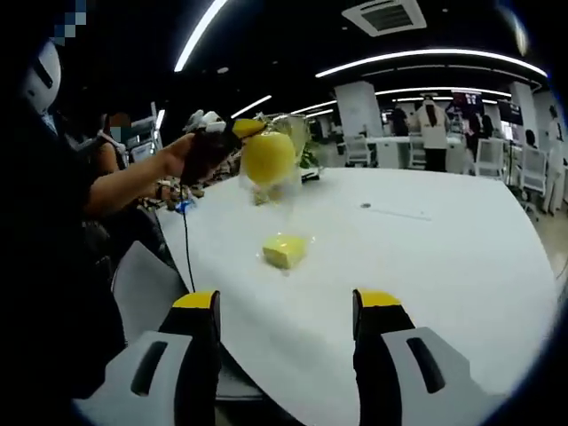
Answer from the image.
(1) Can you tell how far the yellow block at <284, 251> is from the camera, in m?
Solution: 0.412 metres.
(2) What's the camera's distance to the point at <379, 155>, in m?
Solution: The camera is 2.791 metres from the point at <379, 155>.
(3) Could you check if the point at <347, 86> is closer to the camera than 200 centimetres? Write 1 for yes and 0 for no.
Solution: 0
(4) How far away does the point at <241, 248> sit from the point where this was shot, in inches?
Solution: 21.5 inches.
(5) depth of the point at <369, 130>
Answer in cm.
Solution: Somewhere near 450.7 centimetres.
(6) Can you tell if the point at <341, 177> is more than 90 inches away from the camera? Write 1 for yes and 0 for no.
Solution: 0
